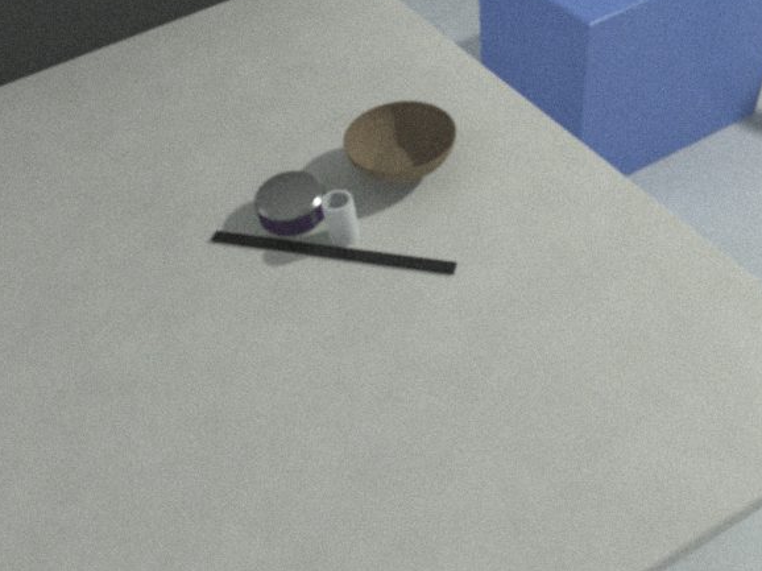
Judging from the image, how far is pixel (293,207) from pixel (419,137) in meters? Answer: 0.199m
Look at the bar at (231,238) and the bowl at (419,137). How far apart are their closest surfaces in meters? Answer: 0.090m
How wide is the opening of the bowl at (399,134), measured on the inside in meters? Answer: 0.133m
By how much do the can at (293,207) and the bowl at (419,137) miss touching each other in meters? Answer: 0.041m
